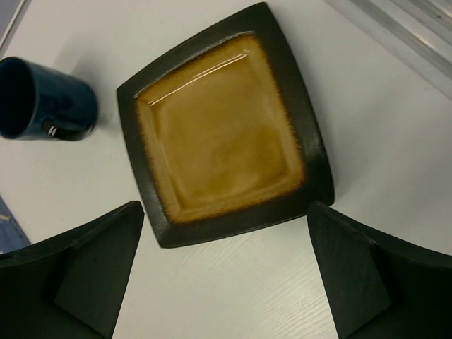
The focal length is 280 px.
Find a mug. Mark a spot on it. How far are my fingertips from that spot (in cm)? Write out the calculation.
Where the fingertips would meet: at (223, 207), depth: about 14.9 cm
Mug: at (49, 99), depth: about 29.7 cm
Forward = object depth - fingertip depth = 29.7 - 14.9 = 14.8 cm
Right of the fingertips: about -18.8 cm
Down from the fingertips: about -9.5 cm
Straight-line distance = sqrt(forward^2 + right^2 + down^2) = sqrt(14.8^2 + (-18.8)^2 + (-9.5)^2) = 25.7 cm
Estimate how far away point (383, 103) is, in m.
0.235
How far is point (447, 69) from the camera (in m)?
0.219
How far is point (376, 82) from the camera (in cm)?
23.7
